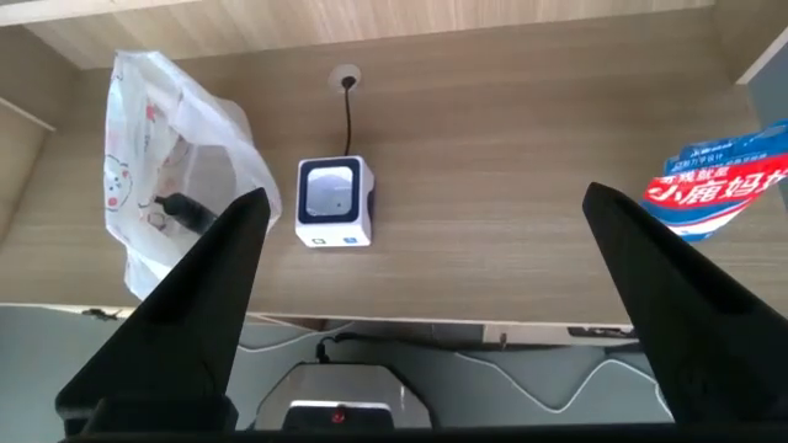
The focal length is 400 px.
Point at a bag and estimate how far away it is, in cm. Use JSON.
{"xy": [179, 147], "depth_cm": 66.9}
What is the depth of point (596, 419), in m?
1.102
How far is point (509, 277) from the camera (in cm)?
52.0
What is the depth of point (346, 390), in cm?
105.2
